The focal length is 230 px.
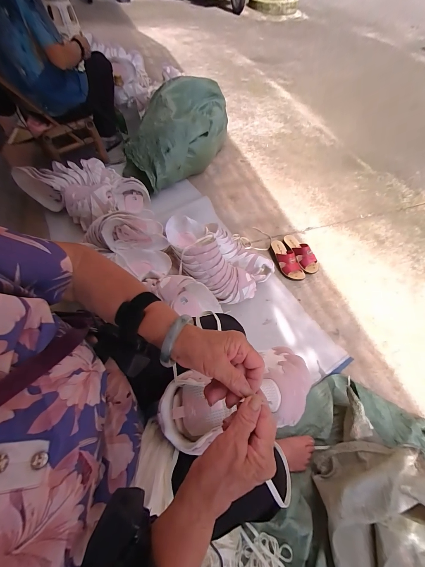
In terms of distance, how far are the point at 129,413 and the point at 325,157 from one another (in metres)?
1.881

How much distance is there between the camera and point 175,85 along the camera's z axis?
1257mm

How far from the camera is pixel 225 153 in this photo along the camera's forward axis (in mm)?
1581

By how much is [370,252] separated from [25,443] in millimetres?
1410

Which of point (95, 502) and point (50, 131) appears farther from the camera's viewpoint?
point (50, 131)

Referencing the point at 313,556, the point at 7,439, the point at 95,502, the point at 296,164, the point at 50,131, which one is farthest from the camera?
the point at 296,164

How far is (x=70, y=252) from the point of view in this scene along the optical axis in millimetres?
309

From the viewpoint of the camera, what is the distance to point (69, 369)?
0.841ft

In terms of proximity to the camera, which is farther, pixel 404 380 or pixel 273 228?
pixel 273 228

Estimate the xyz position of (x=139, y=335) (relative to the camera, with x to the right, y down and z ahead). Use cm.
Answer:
(-9.3, 6.6, 29.8)

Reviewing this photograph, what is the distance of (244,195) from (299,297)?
68.8cm

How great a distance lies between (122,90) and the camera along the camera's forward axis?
1.336 meters

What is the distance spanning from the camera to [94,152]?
4.333 feet

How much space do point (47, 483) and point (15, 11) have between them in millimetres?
1398

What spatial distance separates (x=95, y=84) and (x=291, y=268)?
1.332 meters

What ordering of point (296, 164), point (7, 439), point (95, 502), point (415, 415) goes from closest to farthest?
point (7, 439) < point (95, 502) < point (415, 415) < point (296, 164)

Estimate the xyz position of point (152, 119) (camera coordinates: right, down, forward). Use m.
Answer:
(-0.304, -0.834, 1.190)

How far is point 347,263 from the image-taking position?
114.1 centimetres

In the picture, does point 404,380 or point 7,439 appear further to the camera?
point 404,380

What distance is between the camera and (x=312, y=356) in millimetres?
874

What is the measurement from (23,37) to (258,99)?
5.819ft

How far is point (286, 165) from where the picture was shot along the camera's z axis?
5.028ft

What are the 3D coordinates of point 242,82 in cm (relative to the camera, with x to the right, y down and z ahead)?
(27.7, -184.9, 215.9)
